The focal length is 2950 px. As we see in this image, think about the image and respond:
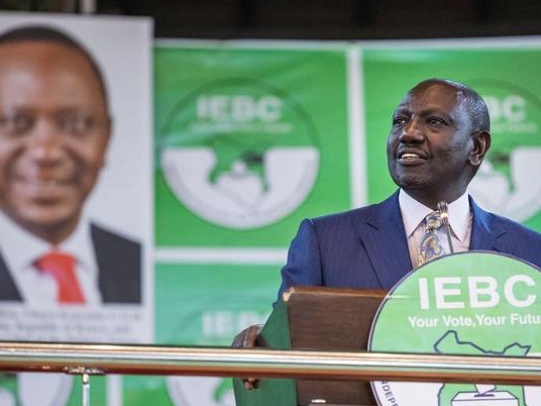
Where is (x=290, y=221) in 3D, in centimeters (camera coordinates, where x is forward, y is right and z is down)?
(1201, 8, 8)

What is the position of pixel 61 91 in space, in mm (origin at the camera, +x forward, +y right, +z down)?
(11935, -846, -451)

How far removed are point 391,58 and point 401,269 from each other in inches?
242

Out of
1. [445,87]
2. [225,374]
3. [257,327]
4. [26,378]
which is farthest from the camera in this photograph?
[26,378]

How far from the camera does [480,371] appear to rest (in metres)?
4.75

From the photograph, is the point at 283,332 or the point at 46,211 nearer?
the point at 283,332

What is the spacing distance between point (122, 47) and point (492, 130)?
5.10 feet

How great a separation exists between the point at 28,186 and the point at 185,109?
756 mm

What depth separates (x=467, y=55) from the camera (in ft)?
40.5

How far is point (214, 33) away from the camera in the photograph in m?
12.6

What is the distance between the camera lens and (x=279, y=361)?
469cm

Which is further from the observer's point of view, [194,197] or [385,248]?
[194,197]

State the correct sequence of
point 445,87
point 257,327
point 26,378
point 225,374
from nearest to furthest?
point 225,374 → point 257,327 → point 445,87 → point 26,378

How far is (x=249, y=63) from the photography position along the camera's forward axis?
1224cm

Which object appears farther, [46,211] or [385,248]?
[46,211]

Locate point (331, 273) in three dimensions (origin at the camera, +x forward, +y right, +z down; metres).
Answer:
(6.29, 0.13, 0.15)

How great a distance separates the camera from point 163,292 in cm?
1184

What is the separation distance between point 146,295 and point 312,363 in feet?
23.2

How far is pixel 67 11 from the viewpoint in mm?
12780

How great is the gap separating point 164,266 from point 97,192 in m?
0.40

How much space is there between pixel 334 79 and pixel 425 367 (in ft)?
24.9

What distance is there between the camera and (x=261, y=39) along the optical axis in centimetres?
1231

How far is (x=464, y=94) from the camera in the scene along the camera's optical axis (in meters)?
6.71
